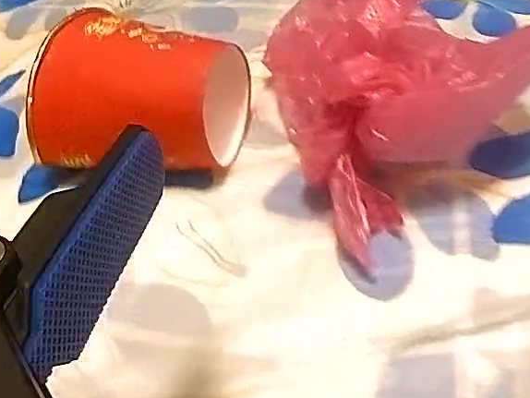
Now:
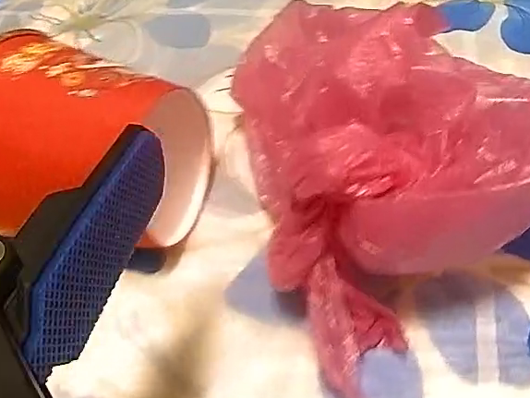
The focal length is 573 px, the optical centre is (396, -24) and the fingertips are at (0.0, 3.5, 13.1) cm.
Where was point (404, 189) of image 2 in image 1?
[402, 96]
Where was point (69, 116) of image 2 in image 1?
[149, 65]
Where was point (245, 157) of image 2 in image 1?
[274, 106]
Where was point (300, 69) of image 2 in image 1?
[325, 28]
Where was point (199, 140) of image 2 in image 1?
[242, 92]
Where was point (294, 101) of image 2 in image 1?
[323, 45]
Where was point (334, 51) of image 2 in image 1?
[353, 9]
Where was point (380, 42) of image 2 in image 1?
[386, 0]
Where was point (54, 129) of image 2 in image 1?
[137, 75]
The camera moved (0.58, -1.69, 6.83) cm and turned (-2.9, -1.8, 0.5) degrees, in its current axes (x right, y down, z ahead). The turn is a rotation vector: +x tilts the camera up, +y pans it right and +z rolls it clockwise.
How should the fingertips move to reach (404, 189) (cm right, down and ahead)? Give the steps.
Match in image 1: (402, 96)
Lens distortion: small
Corrected for the turn = (402, 96) rotated by (2.9, 1.8, -0.5) degrees = (421, 66)
Disparity in y = 66 - 189 = -123 px
Pixels from centre = 66 - (-24) = 90 px
Depth = (focal length × move down - pixels from centre × move ahead) / disparity = (573 × (-1.69) - 90 × 6.83) / (-123) = (-968.37 - 614.7) / (-123) = -1583.07 / (-123) = 12.9 cm
Right of the camera ≈ 0.2 cm
Down from the camera ≈ 5.0 cm
From the fingertips = (right, down, depth) - fingertips = (0.2, 5.0, 12.9) - (0.0, 3.5, 13.1) = (0.2, 1.5, -0.2) cm
Would closing now pinch that exact spot? maybe
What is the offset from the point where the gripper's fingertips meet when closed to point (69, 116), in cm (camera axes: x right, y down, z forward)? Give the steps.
Match in image 1: (149, 65)
Lens distortion: too large to triangulate
Estimated depth ≈ 14.3 cm
Right of the camera ≈ -9.5 cm
Down from the camera ≈ 4.1 cm
From the fingertips = (right, down, depth) - fingertips = (-9.5, 4.1, 14.3) - (0.0, 3.5, 13.1) = (-9.5, 0.6, 1.2) cm
Would closing now pinch that exact spot? no
